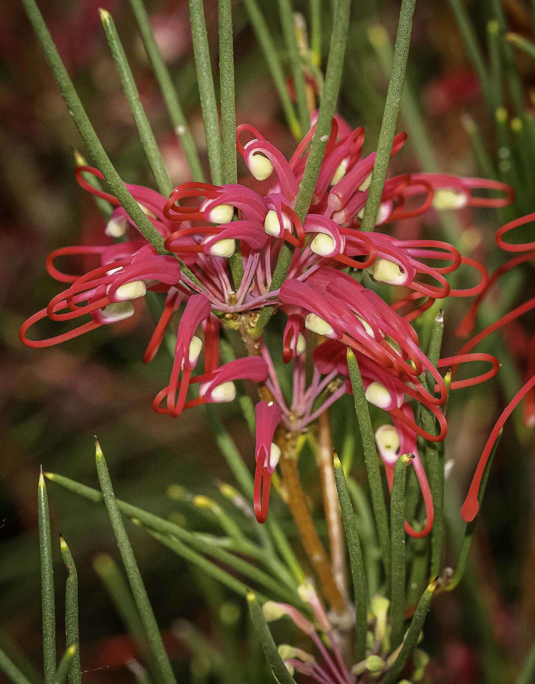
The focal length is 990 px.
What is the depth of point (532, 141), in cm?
12.4
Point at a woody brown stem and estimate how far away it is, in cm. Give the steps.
Location: (331, 503)
Edges: (321, 414), (346, 601)
Size in pixels = sqrt((346 - 321)**2 + (601 - 414)**2) = 189 px
Physical size ~ 2.1 cm
Distance = focal length * physical size / size in pixels = 990 * 2.1 / 189 = 11.0 cm
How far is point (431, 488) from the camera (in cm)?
9.1
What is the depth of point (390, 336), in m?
0.09
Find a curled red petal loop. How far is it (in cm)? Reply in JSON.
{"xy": [56, 337], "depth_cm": 9.1}
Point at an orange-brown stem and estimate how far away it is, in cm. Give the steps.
Location: (307, 524)
Edges: (280, 441), (340, 615)
Size in pixels = sqrt((340 - 280)**2 + (615 - 441)**2) = 184 px
Physical size ~ 1.9 cm
Distance = focal length * physical size / size in pixels = 990 * 1.9 / 184 = 10.2 cm
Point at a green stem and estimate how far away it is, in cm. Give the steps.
Location: (370, 460)
Edges: (349, 349), (388, 582)
Size in pixels = sqrt((388 - 349)**2 + (582 - 349)**2) = 236 px
Physical size ~ 2.1 cm
Distance = focal length * physical size / size in pixels = 990 * 2.1 / 236 = 8.8 cm
